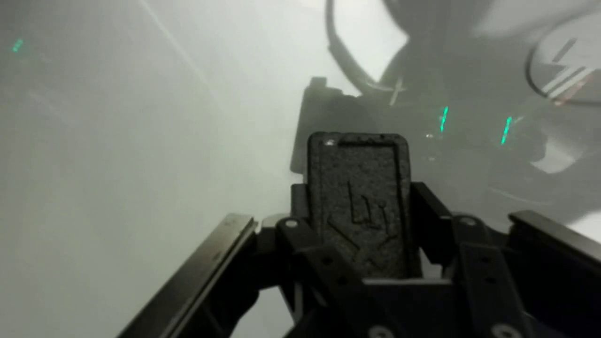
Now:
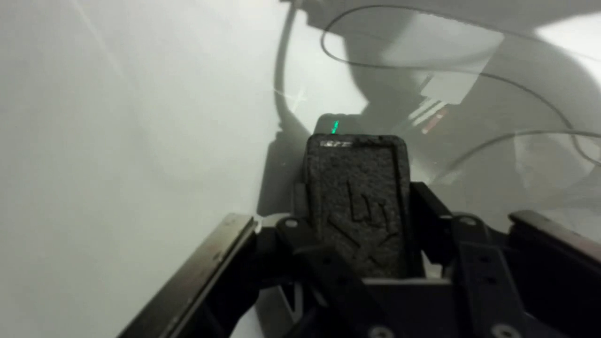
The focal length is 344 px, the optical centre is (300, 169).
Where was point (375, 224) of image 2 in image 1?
moved
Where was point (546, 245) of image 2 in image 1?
on the gripper
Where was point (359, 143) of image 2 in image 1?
moved
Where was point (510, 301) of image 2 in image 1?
on the gripper
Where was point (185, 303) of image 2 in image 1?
on the gripper
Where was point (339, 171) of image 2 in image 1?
moved
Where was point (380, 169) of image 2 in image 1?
moved
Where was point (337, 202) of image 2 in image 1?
moved
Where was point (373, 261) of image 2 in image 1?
moved
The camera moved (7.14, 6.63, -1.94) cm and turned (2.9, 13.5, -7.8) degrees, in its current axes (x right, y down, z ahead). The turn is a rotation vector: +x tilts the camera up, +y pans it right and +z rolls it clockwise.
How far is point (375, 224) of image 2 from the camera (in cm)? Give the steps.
Match in image 1: it moved, so can't triangulate
Depth: about 14.8 cm
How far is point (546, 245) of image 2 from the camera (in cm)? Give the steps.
Match in image 1: it moves with the camera, so can't triangulate
Depth: about 11.0 cm
